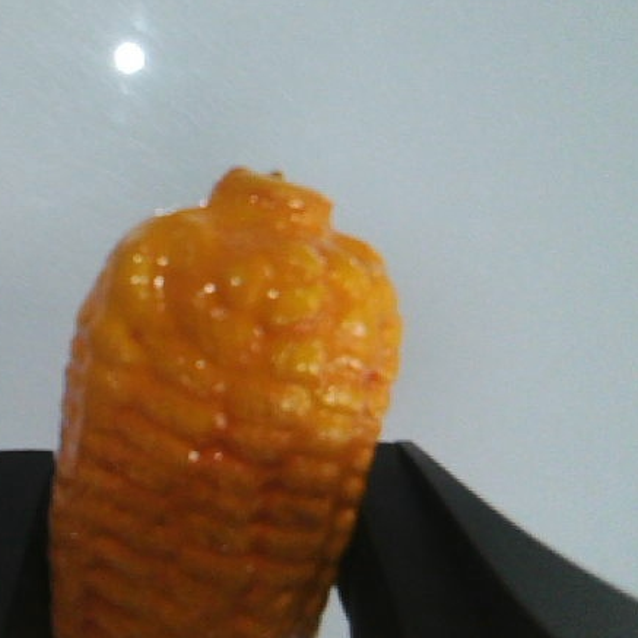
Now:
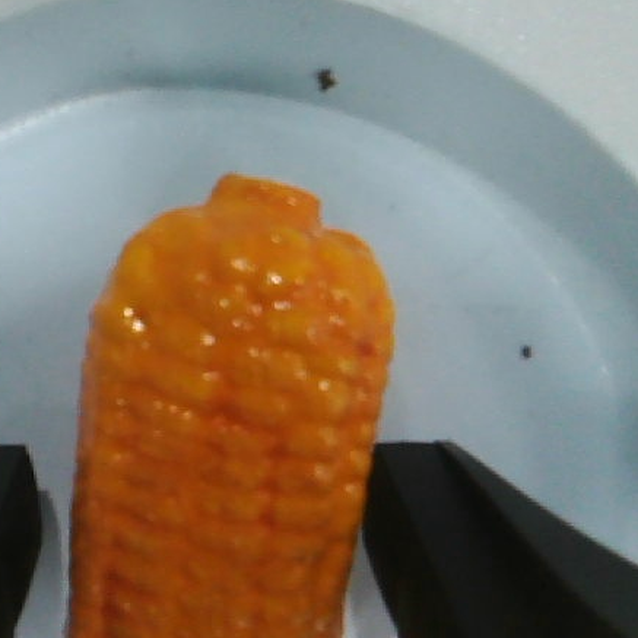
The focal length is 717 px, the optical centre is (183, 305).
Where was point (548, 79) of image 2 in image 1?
out of view
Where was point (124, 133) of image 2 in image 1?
out of view
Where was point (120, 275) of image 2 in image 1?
moved
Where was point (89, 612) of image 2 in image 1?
moved
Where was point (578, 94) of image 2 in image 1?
out of view
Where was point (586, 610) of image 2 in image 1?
on the gripper
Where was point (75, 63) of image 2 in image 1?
out of view
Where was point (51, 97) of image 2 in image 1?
out of view
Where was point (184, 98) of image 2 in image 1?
out of view
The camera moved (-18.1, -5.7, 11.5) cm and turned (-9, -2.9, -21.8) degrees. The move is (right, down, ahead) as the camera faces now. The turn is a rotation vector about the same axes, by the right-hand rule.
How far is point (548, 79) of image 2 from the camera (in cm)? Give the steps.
Match in image 1: out of view, so can't triangulate
Depth by eye ≈ 13.2 cm
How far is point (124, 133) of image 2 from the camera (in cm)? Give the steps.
Match in image 1: out of view, so can't triangulate
Depth by eye ≈ 13.9 cm
